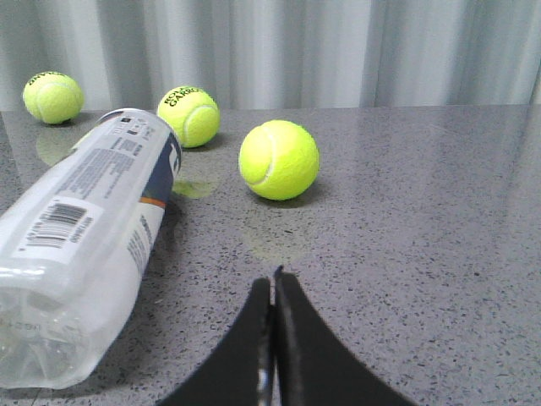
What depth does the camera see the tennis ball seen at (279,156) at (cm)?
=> It's roughly 31.7 cm from the lens.
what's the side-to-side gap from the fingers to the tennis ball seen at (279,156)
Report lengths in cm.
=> My estimate is 0.4 cm right.
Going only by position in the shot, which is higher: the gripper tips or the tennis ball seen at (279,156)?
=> In the shot, the tennis ball seen at (279,156) appears higher than the gripper tips.
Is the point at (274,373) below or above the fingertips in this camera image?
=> The point at (274,373) appears below the fingertips in the camera image.
